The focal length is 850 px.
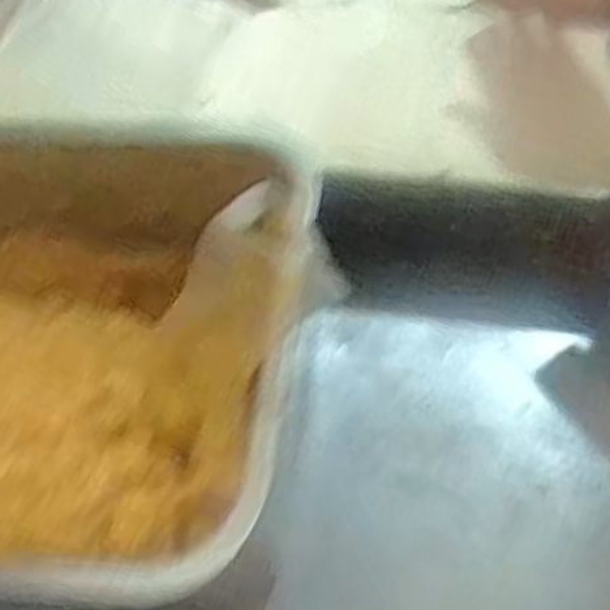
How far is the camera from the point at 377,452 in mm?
547

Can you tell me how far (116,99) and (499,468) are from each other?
0.41 m

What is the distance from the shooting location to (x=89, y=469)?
46.9 cm

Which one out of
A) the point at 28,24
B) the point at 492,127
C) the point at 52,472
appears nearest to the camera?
the point at 52,472

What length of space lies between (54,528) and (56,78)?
40.5 centimetres

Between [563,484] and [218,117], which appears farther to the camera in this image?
[218,117]

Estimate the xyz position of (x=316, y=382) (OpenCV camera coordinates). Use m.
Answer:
(0.008, 0.050, 0.566)

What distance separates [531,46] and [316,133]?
0.580ft

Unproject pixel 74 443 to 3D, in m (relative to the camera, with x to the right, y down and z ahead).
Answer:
(-0.124, 0.075, 0.490)

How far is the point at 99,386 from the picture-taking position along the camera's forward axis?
1.689 feet

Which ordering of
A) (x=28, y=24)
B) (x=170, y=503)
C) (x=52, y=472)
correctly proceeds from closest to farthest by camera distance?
(x=170, y=503)
(x=52, y=472)
(x=28, y=24)

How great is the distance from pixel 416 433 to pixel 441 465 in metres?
0.03

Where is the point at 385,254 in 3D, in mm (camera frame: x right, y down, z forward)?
(53, -33, 562)

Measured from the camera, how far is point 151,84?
0.68 metres

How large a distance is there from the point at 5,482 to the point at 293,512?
0.546ft

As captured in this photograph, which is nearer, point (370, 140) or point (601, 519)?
point (601, 519)

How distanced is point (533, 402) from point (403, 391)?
85 mm

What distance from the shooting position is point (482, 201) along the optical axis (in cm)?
54.4

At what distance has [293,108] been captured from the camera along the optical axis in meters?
0.65

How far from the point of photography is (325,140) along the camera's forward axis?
650 millimetres

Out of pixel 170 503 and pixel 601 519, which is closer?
pixel 170 503

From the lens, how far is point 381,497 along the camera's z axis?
53.7 centimetres

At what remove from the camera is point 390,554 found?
530mm
